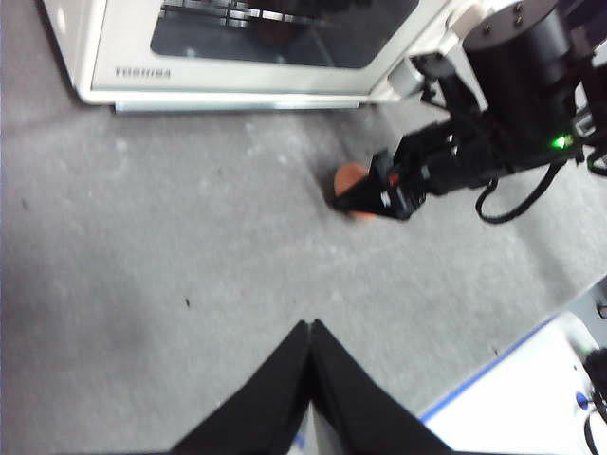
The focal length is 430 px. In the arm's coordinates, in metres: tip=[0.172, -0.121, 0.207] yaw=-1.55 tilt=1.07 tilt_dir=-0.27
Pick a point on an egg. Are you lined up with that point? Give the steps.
Egg: at (348, 174)
Going straight down, the gripper lands at: (167, 447)
Error right in the picture ≈ 0.125 m
Error up in the picture ≈ 0.253 m
Picture right, in the arm's axes = (cos(yaw), sin(yaw)) = (cos(-1.55), sin(-1.55)) = (0.021, -1.000)
Picture up, in the arm's axes = (-sin(yaw), cos(yaw)) = (1.000, 0.021)
Move = error right × picture right + error up × picture up = 0.125 × (0.021, -1.000) + 0.253 × (1.000, 0.021) = (0.256, -0.120) m
New position = tip + move = (0.172, -0.121) + (0.256, -0.120) = (0.428, -0.241) m
Distance to move = √(0.256² + (-0.120)²) = 0.283 m
Lined up (within 0.02 m)? 0.283 ≥ 0.02, so no
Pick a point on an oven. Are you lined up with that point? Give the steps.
Oven: at (238, 85)
Going straight down, the gripper lands at: (167, 447)
Error right in the picture ≈ -0.005 m, ignoring height (the point only appears right of the landing spot because of the viewpoint)
Error up in the picture ≈ 0.277 m
Picture right, in the arm's axes = (cos(yaw), sin(yaw)) = (cos(-1.55), sin(-1.55)) = (0.021, -1.000)
Picture up, in the arm's axes = (-sin(yaw), cos(yaw)) = (1.000, 0.021)
Move = error right × picture right + error up × picture up = -0.005 × (0.021, -1.000) + 0.277 × (1.000, 0.021) = (0.277, 0.011) m
New position = tip + move = (0.172, -0.121) + (0.277, 0.011) = (0.449, -0.110) m
Distance to move = √(0.277² + 0.011²) = 0.277 m
Lined up (within 0.02 m)? 0.277 ≥ 0.02, so no
